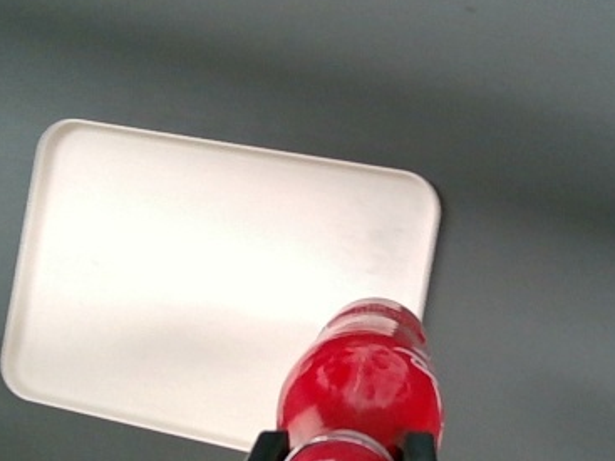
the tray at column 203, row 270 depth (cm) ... 60
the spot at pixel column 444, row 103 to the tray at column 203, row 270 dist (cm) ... 26
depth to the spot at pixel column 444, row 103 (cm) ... 56
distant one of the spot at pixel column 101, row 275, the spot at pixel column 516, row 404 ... spot at pixel column 101, row 275
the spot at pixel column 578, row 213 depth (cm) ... 52
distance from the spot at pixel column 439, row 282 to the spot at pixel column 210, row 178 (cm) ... 23
